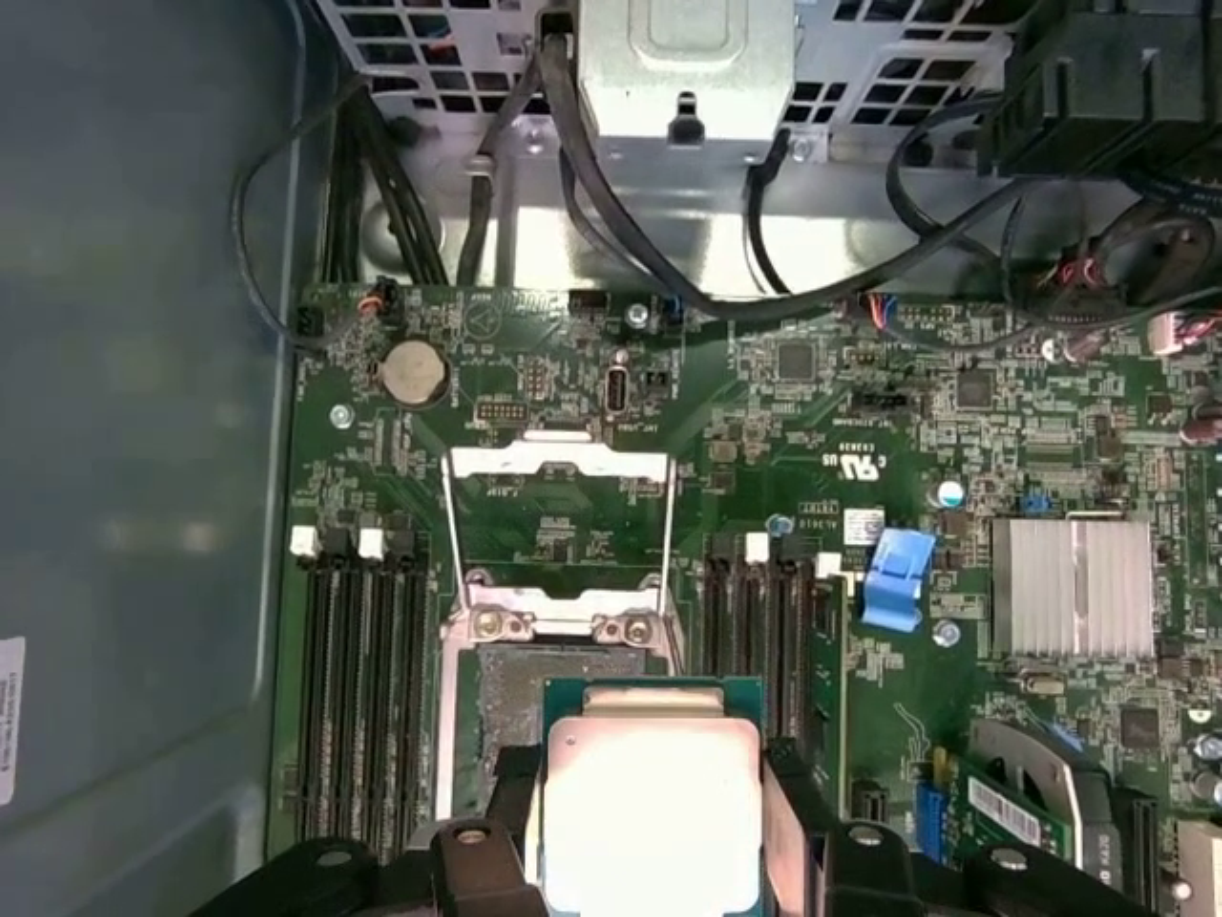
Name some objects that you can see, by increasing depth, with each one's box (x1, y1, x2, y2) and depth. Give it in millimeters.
- black plastic connector: [981, 0, 1222, 178], 173 mm
- black cable: [540, 36, 1031, 323], 178 mm
- silver heat sink: [993, 520, 1153, 659], 227 mm
- black memory slot: [783, 562, 819, 755], 233 mm
- black memory slot: [758, 558, 796, 737], 233 mm
- blue plastic clip: [861, 529, 936, 632], 234 mm
- black memory slot: [296, 562, 336, 841], 235 mm
- black cable: [884, 94, 999, 266], 235 mm
- black memory slot: [703, 558, 729, 676], 235 mm
- black memory slot: [361, 567, 395, 852], 236 mm
- black memory slot: [393, 558, 426, 852], 236 mm
- black memory slot: [328, 565, 363, 837], 236 mm
- black cable: [229, 76, 365, 350], 238 mm
- green motherboard: [269, 288, 1222, 862], 242 mm
- black cable: [745, 130, 792, 294], 256 mm
- black cable: [353, 92, 449, 285], 259 mm
- black cable: [456, 57, 540, 287], 265 mm

